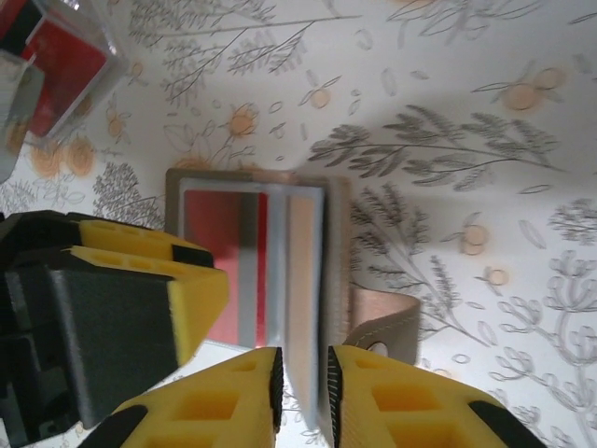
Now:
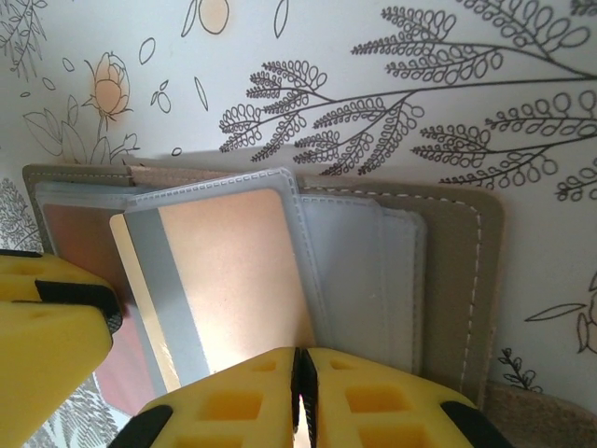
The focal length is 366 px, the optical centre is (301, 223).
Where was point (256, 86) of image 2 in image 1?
[335, 133]
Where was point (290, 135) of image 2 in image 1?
[348, 157]
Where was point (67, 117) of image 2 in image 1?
[203, 131]
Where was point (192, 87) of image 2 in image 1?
[299, 128]
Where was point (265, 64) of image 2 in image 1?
[342, 125]
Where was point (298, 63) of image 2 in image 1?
[358, 127]
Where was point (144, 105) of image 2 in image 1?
[264, 133]
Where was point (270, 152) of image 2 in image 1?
[335, 163]
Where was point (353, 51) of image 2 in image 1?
[383, 126]
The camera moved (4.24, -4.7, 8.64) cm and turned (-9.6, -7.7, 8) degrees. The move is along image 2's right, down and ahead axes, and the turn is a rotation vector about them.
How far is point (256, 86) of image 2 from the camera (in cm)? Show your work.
Match in image 1: (335, 133)
Lens distortion: small
With the camera's turn undone = (335, 133) rotated by (9.6, 7.7, -8) degrees = (371, 54)
Parallax in x = 371 − 256 = 115 px
Pixels from centre = 371 − 301 = 70 px
Depth = (focal length × move right − pixels from centre × move ahead) ÷ parallax = (366 × 4.24 − 70 × 8.64) ÷ 115 = (1551.84 − 604.8) ÷ 115 = 947.04 ÷ 115 = 8.2 cm
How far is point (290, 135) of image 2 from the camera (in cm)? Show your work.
Match in image 1: (348, 157)
Lens distortion: small
With the camera's turn undone = (348, 157) rotated by (9.6, 7.7, -8) degrees = (388, 78)
Parallax in x = 388 − 290 = 98 px
Pixels from centre = 388 − 301 = 87 px
Depth = (focal length × move right − pixels from centre × move ahead) ÷ parallax = (366 × 4.24 − 87 × 8.64) ÷ 98 = (1551.84 − 751.68) ÷ 98 = 800.16 ÷ 98 = 8.2 cm
